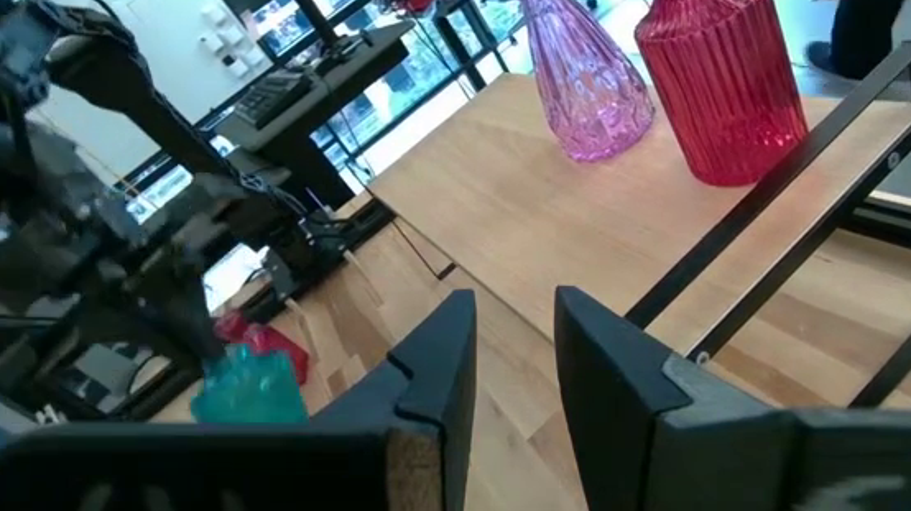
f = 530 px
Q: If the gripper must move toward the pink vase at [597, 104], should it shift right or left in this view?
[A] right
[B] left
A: A
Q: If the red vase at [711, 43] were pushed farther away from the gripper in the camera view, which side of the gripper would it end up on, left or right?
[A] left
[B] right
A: B
